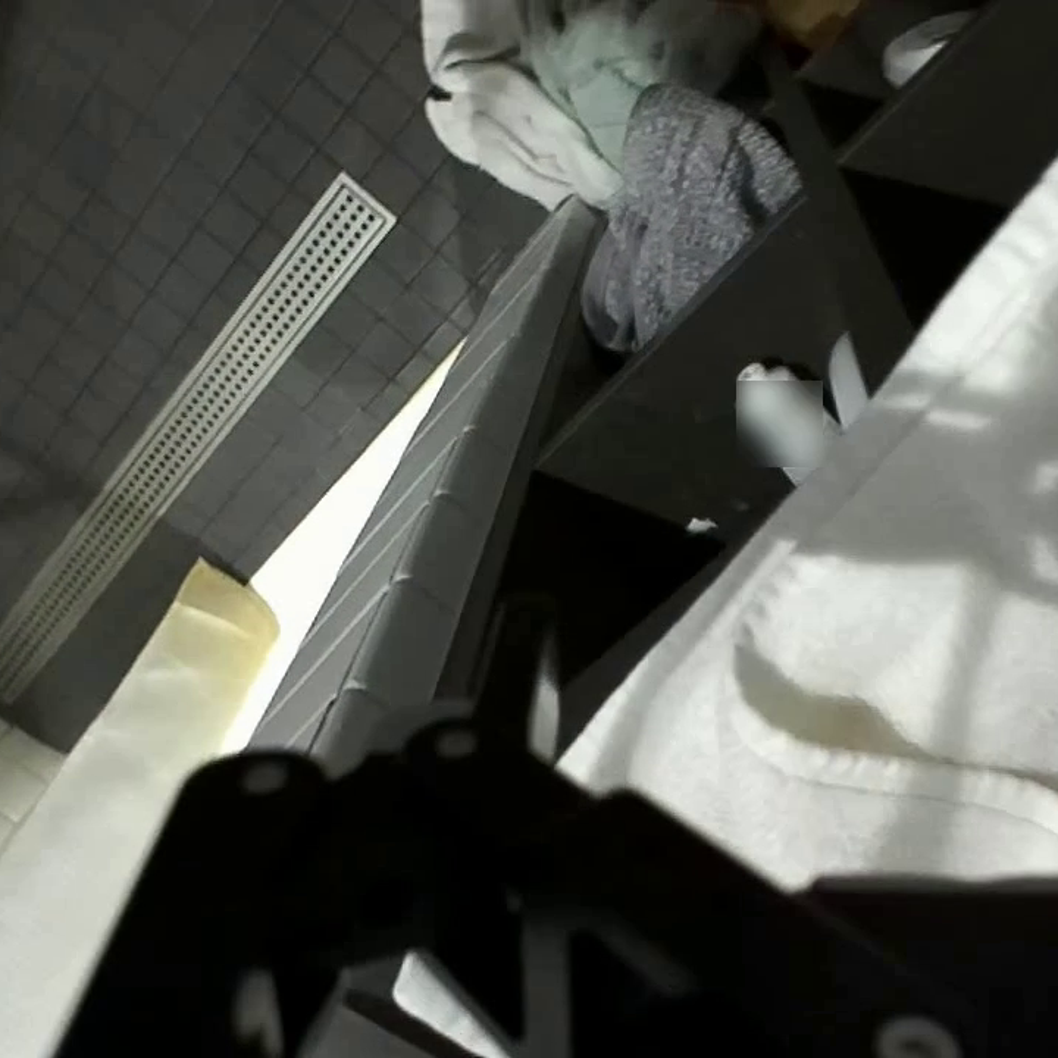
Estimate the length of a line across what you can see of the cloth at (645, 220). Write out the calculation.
True size ≈ 16.2 cm
Endpoints: (584, 284), (746, 116)
Size in the image = sqrt((746 - 584)^2 + (284 - 116)^2) = 233 px
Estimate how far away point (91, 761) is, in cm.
107.4
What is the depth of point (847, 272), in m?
0.369
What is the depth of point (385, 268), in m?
1.193
